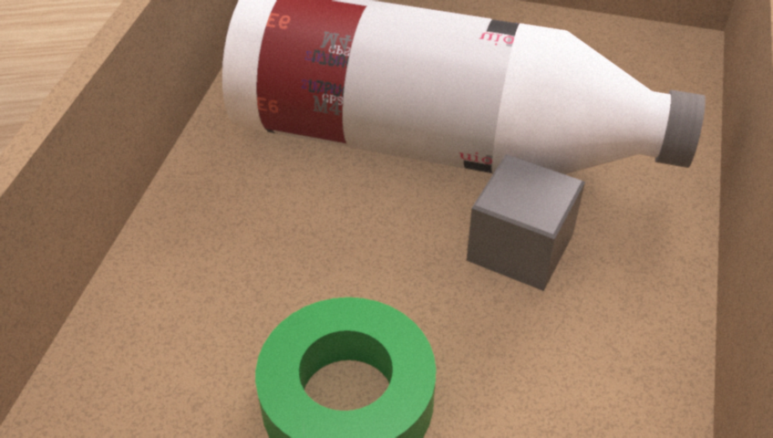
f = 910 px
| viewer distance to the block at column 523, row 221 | 33.5 cm |
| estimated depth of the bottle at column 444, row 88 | 35.6 cm |
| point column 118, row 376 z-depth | 32.8 cm |
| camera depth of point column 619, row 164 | 40.2 cm |
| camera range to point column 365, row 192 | 39.0 cm |
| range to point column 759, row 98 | 34.6 cm |
